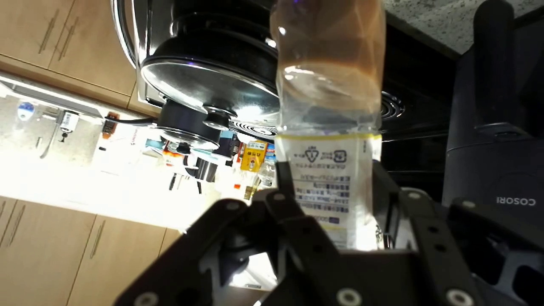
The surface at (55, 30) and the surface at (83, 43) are 0.14 m apart.
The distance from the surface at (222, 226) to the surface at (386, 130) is 0.61 m.
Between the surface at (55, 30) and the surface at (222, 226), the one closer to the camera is the surface at (222, 226).
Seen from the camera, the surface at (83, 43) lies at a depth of 1.75 m.
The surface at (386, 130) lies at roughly 0.66 m from the camera.
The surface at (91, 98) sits 1.75 m from the camera.
